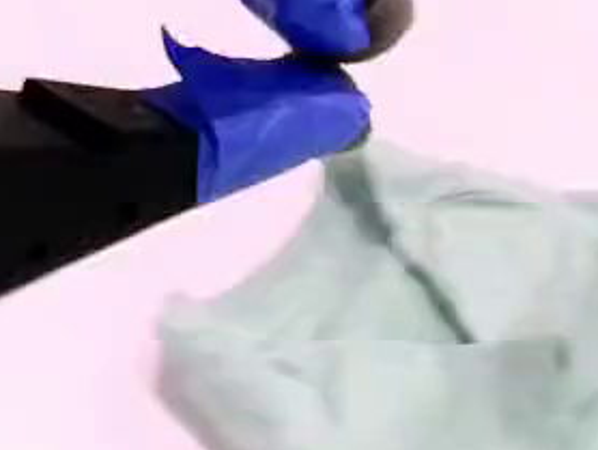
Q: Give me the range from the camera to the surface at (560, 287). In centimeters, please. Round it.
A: approx. 22 centimetres
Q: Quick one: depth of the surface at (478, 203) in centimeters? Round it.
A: approx. 25 centimetres
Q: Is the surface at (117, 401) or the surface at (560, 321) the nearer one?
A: the surface at (560, 321)
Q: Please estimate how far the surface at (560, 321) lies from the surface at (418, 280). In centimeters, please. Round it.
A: approx. 4 centimetres
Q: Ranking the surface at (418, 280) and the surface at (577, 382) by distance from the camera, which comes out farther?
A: the surface at (418, 280)
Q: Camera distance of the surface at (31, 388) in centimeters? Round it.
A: approx. 28 centimetres
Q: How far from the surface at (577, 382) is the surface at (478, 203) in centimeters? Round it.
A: approx. 6 centimetres
